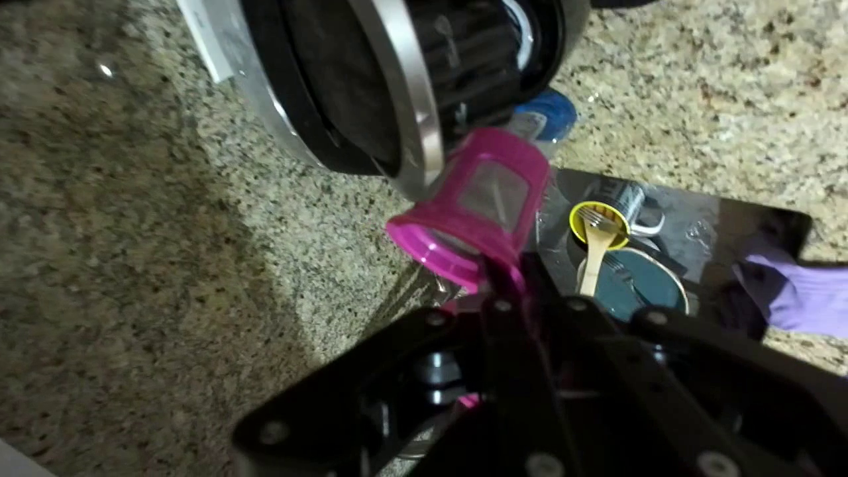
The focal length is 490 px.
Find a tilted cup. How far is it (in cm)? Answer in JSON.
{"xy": [458, 211], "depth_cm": 15.6}
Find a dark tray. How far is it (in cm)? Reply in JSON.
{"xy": [761, 229], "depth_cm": 59.9}
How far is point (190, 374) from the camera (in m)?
0.545
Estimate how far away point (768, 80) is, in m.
0.442
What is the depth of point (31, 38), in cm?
35.8
